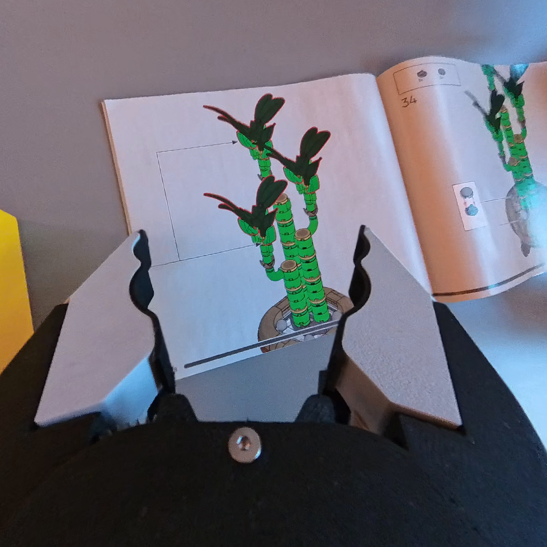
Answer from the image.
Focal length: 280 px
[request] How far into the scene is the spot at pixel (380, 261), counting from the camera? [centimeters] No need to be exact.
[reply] About 11 cm.
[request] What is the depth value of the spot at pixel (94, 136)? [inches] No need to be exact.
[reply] About 6 in.
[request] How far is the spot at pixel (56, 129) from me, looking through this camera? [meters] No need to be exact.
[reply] About 0.15 m.
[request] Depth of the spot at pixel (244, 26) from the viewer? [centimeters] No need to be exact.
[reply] About 18 cm.
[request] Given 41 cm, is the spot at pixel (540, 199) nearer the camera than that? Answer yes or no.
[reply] Yes.
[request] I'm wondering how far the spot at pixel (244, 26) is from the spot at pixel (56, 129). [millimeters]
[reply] About 145 mm.
